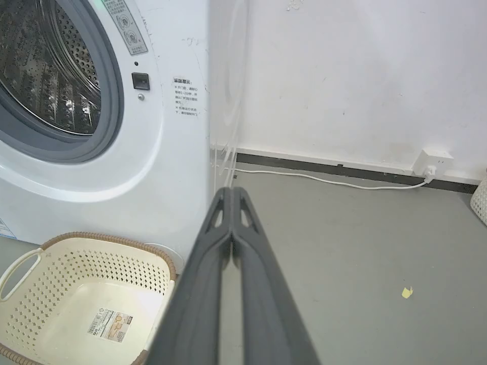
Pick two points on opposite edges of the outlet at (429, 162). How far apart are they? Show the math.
Actual span ≈ 11.3 cm
Edge pixels: (416, 161), (450, 166)
Span in the image = √((450 − 416)² + (166 − 161)²) = 34 px
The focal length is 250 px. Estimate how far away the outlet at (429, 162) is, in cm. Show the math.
Distance from the camera = focal length × actual span / span in the image = 250 × 11.3 / 34 = 83.1 cm
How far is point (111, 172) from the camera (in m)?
0.447
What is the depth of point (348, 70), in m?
0.733
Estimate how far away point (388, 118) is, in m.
0.797
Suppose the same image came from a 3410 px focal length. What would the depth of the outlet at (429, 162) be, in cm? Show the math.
Distance from the camera = focal length × actual span / span in the image = 3410 × 11.3 / 34 = 1133.3 cm
